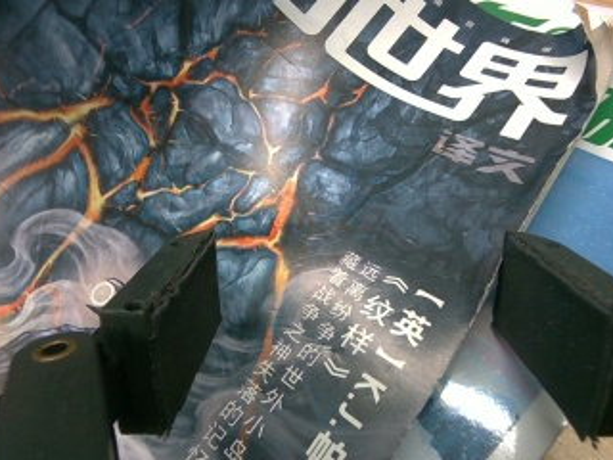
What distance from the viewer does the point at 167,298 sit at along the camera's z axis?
7.2cm

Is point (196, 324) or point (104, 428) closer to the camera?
point (104, 428)

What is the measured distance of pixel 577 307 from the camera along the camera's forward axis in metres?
0.061

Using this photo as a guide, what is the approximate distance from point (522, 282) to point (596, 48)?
102 millimetres

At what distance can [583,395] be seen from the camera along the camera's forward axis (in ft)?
0.198

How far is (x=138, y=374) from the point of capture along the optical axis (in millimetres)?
68

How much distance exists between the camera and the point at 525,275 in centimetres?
7.3

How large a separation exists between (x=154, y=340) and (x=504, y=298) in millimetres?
65

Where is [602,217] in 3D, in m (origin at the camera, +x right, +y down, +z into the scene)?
(0.080, -0.003, 0.109)

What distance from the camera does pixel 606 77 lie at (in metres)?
0.127

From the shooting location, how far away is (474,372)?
0.098 meters

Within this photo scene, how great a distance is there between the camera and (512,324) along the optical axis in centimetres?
7.9

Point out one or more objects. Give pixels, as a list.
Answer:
- cover (251, 144)

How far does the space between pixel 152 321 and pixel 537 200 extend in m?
0.100

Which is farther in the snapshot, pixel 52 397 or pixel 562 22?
pixel 562 22

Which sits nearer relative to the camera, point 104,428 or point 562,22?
point 104,428

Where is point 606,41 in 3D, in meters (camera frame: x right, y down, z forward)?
(0.097, -0.061, 0.130)

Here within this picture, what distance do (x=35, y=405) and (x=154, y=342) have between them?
17 mm
